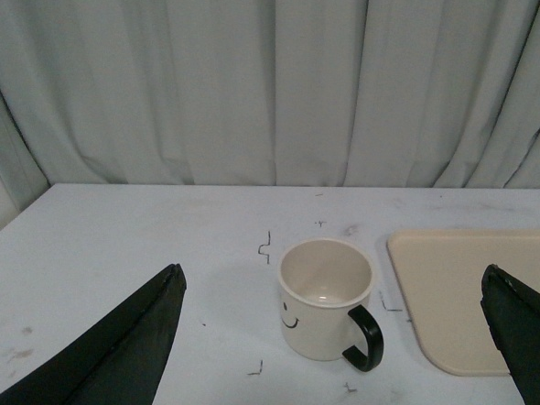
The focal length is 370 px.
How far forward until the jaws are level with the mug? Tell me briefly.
Roughly 23.4 cm.
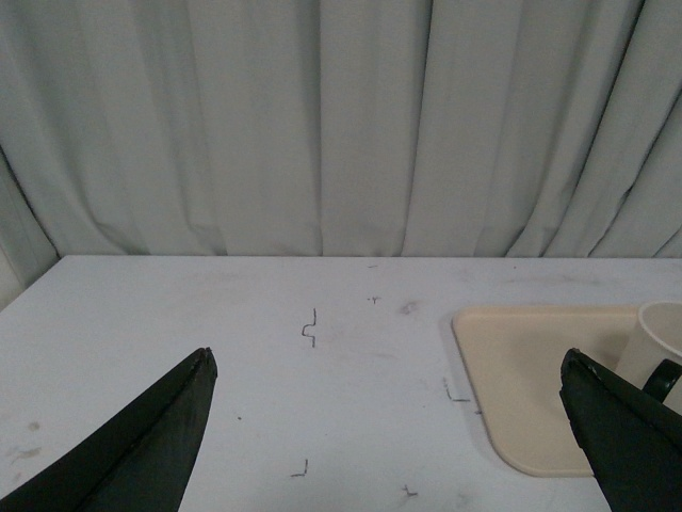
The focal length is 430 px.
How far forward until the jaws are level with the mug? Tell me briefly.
Roughly 19.4 cm.
